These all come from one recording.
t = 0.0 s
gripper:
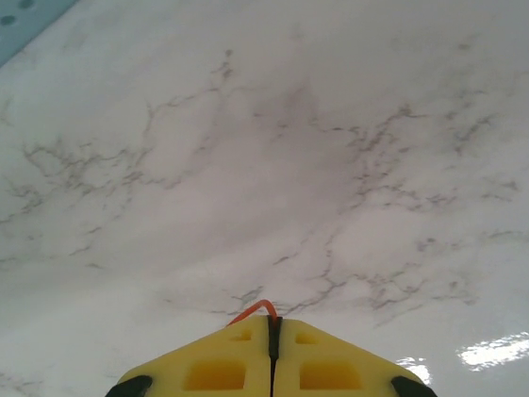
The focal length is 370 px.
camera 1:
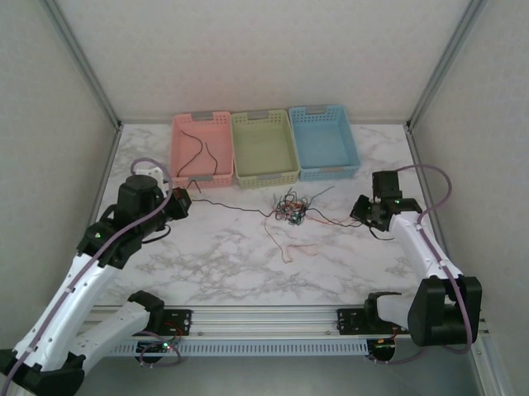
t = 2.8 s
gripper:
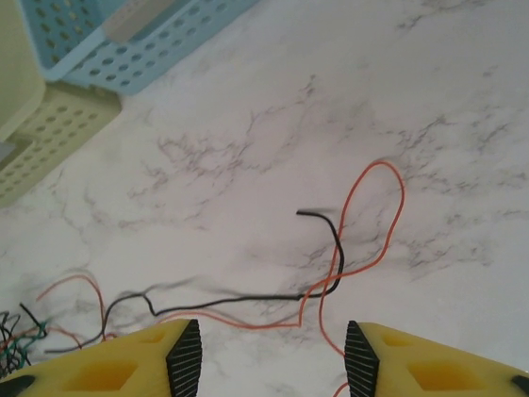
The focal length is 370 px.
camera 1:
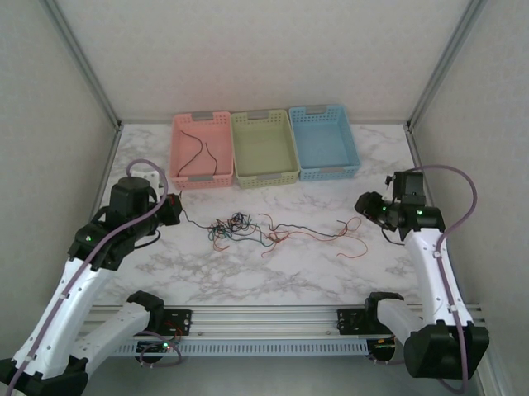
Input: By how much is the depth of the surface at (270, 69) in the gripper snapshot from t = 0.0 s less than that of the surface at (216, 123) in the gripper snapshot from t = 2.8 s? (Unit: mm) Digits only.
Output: 115
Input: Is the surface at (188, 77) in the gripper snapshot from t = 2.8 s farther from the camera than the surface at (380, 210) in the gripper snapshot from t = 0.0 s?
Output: Yes.
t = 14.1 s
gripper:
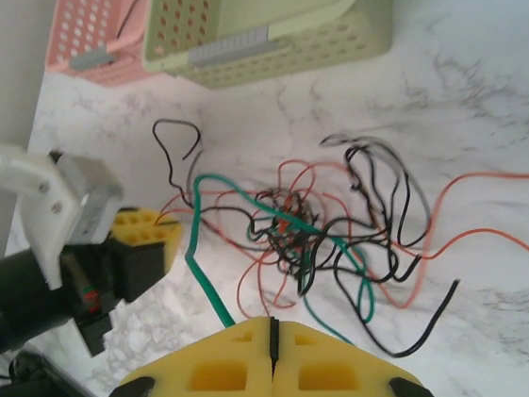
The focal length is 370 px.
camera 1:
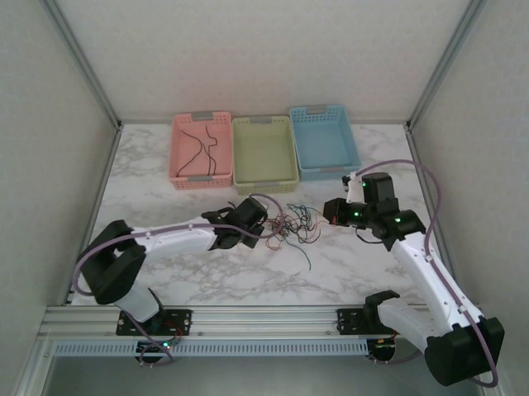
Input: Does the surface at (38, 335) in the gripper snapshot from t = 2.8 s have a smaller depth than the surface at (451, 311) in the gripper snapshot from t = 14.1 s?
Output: No.
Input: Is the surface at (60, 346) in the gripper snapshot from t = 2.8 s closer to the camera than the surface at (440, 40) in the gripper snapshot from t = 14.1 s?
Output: No.
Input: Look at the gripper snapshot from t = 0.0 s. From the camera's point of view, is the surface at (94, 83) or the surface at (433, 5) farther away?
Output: surface at (94, 83)
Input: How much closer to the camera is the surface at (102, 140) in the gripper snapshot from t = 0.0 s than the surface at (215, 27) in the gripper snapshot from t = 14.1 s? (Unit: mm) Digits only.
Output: 183
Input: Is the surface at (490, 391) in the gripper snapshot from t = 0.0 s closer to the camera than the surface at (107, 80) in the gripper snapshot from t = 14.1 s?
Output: Yes.
